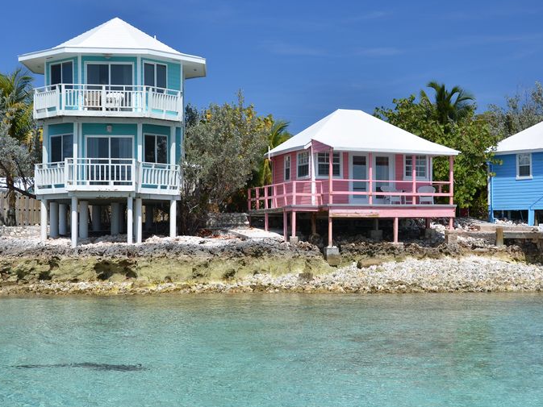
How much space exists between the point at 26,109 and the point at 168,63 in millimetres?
9515

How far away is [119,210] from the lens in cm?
3158

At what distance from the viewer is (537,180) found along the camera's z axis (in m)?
35.0

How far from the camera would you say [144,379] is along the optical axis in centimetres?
1314

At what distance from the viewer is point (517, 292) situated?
2649 cm

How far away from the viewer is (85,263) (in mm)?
27052

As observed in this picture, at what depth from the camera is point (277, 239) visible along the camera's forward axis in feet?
97.5

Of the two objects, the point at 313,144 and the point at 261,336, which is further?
the point at 313,144

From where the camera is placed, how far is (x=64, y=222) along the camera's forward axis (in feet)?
106

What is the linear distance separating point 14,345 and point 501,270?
17.5 m

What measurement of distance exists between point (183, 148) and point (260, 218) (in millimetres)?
4656

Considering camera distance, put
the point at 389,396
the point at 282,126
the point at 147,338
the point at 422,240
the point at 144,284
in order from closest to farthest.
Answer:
the point at 389,396
the point at 147,338
the point at 144,284
the point at 422,240
the point at 282,126

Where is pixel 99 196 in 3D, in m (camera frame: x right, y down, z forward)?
(-6.17, -0.26, 29.20)

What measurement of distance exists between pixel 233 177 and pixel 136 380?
61.4ft

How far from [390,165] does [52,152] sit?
13.3 m

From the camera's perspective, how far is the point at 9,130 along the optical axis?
119 feet

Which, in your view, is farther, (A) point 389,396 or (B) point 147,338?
(B) point 147,338

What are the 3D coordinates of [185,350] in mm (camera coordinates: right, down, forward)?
(-1668, 2862, 15602)

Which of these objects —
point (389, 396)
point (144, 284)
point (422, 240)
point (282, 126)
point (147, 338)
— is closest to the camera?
point (389, 396)

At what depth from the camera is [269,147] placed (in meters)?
37.1

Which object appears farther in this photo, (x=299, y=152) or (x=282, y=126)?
(x=282, y=126)

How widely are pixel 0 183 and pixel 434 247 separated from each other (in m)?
20.4

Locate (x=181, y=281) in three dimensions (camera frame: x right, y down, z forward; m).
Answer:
(-2.95, 2.58, 26.59)
